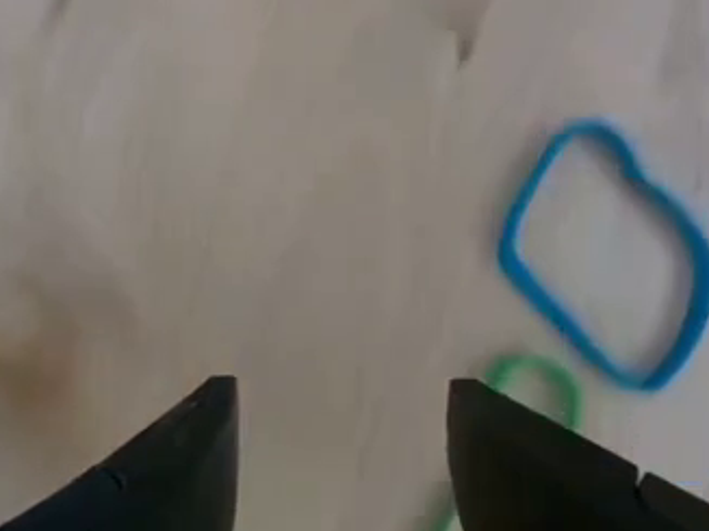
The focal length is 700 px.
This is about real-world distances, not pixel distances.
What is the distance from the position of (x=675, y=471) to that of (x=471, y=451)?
0.110 metres

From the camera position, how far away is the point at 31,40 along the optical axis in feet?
0.449

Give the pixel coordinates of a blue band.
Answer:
(610, 252)

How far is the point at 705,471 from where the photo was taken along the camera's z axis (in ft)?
0.614

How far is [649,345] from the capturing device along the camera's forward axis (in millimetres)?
181

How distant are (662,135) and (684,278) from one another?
1.39 inches

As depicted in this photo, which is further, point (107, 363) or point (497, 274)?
point (497, 274)

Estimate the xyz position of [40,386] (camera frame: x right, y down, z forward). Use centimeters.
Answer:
(-6.5, 2.5, 13.7)

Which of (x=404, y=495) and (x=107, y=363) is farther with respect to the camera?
(x=404, y=495)

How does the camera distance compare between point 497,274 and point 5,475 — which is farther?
point 497,274

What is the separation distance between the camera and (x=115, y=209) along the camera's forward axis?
14.2cm

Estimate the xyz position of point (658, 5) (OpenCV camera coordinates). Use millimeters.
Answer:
(72, -63, 182)

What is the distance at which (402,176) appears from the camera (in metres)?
0.162

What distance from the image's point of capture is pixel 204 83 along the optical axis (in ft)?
0.485

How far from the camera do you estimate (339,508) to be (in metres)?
0.157

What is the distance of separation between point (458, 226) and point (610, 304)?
1.71 inches

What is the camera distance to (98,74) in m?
0.141

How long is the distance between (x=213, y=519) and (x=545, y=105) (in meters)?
0.129
